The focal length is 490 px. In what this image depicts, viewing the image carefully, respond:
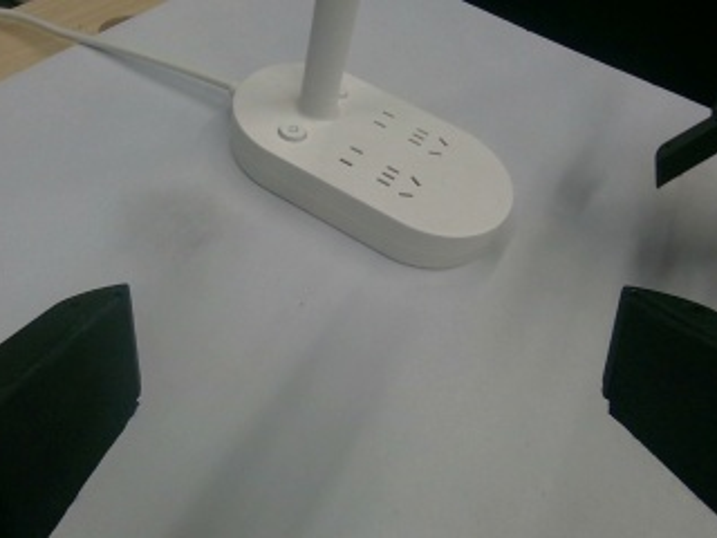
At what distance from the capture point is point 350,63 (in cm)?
38.5

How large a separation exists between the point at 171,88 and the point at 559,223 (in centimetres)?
27.6

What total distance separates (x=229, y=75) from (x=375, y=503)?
296 mm

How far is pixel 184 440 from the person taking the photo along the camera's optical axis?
0.20 meters

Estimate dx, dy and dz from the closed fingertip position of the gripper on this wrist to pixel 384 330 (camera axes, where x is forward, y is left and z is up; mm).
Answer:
(140, -11, -24)

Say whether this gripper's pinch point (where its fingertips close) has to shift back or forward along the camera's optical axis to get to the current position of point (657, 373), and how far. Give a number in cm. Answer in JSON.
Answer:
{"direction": "back", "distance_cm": 3.3}

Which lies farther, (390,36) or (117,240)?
(390,36)

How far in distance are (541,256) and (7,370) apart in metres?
0.29

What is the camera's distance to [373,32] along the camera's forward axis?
0.42 m

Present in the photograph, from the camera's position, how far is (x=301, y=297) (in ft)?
0.83

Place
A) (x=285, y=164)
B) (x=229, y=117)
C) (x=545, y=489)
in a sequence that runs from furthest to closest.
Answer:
1. (x=229, y=117)
2. (x=285, y=164)
3. (x=545, y=489)

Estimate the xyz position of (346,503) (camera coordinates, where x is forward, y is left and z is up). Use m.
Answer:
(0.203, 0.005, -0.098)

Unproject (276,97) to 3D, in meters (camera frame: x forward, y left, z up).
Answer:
(0.294, 0.050, 0.105)

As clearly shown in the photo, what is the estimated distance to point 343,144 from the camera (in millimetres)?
283

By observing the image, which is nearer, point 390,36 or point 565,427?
point 565,427

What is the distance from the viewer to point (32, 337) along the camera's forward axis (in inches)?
2.62

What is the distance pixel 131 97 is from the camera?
311 mm

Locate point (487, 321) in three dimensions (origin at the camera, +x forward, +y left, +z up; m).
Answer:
(0.271, -0.070, -0.029)

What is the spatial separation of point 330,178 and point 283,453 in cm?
14.2

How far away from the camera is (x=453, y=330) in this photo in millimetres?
263

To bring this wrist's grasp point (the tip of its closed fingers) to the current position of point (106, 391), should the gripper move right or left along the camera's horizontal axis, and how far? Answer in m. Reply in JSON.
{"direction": "left", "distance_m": 0.042}

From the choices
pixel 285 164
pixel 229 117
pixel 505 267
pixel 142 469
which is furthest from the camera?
pixel 229 117

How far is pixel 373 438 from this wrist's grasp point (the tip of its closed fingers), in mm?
127

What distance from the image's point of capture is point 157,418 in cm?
20.4

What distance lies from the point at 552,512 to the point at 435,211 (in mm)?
153

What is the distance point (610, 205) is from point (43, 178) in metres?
0.36

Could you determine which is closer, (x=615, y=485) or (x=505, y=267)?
(x=615, y=485)
